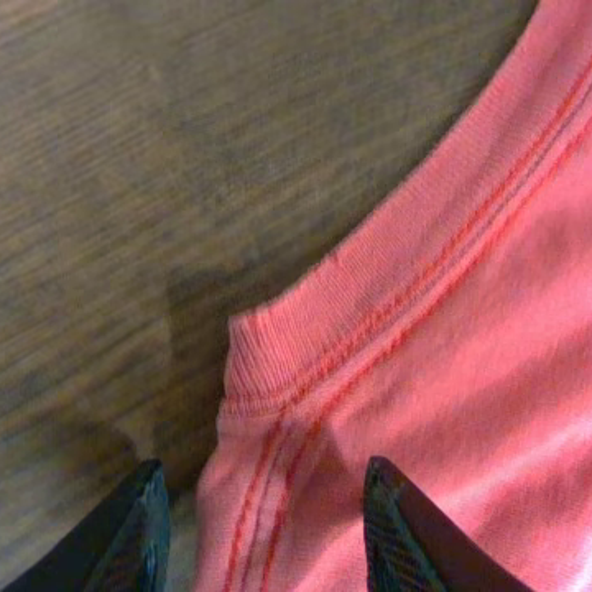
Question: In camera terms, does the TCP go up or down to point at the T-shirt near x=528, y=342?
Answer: It's up.

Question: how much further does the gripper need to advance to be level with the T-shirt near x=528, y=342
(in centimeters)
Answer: About 2.4cm, forward only.

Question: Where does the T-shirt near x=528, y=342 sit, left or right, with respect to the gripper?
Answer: Right.

